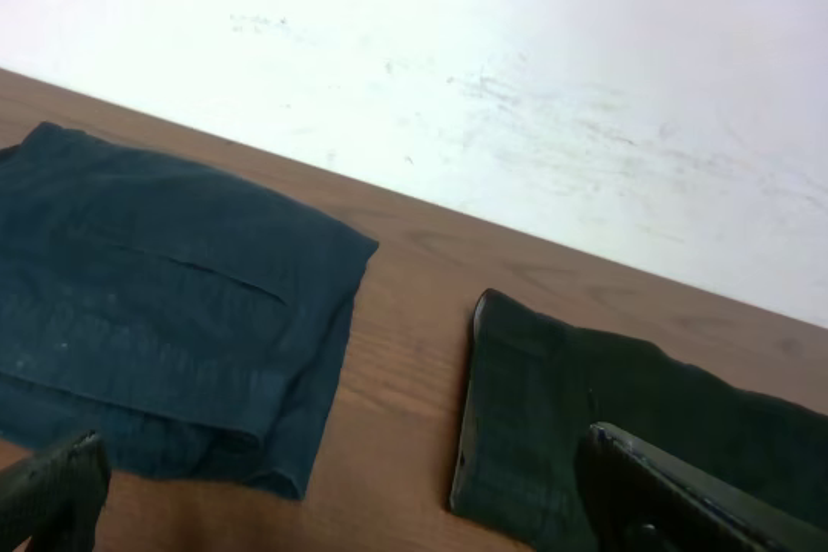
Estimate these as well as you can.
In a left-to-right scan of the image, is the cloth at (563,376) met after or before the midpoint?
After
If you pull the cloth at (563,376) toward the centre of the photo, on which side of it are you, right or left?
Left
